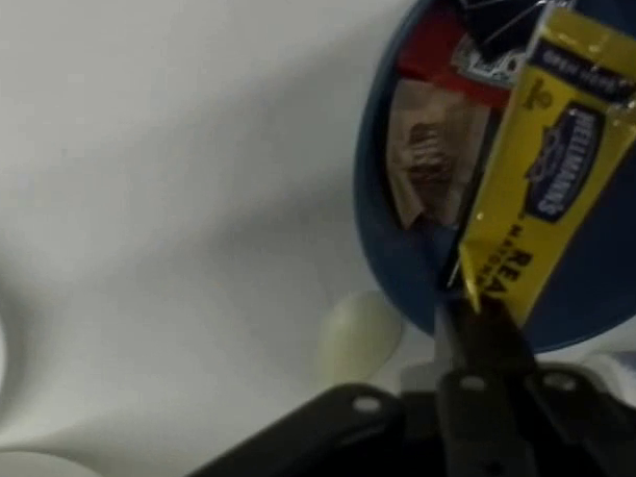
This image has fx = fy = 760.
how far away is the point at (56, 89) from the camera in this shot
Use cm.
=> It's roughly 27.3 centimeters from the lens.
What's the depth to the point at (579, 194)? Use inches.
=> About 6.5 inches.
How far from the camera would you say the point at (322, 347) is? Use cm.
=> Depth: 35.9 centimeters.
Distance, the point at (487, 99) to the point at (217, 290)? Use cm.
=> approx 13.9 centimeters
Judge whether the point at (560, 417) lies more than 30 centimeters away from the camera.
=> no
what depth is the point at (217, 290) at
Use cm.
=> About 32.9 centimeters.
